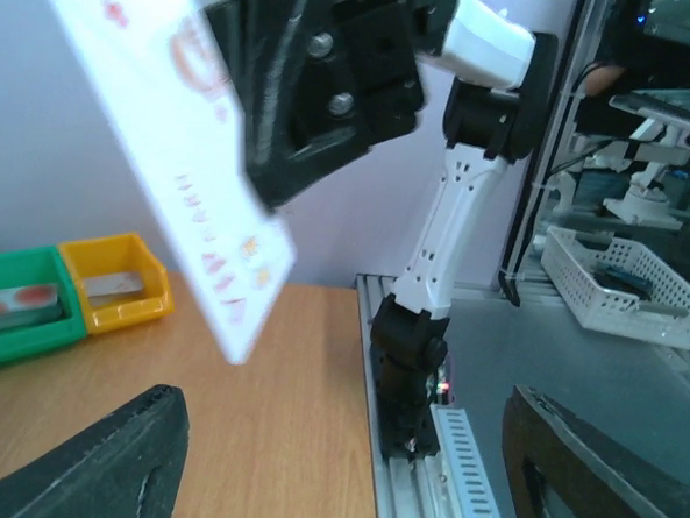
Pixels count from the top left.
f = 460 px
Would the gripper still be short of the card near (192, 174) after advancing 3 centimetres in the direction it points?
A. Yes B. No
B.

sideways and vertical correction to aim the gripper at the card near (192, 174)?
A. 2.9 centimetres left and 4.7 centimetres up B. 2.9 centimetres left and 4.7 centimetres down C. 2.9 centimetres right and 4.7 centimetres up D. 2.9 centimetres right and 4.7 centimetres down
A.

